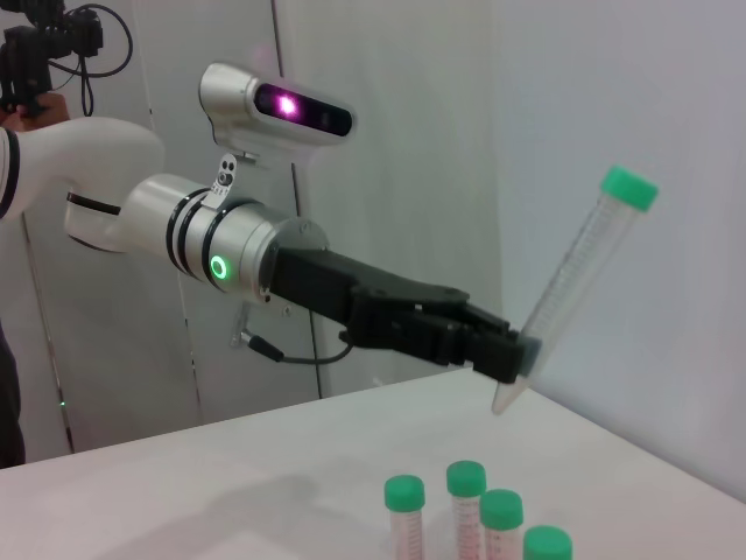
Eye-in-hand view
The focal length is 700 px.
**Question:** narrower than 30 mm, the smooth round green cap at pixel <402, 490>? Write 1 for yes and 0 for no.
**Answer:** 1

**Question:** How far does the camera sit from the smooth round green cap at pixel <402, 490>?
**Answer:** 0.366 m

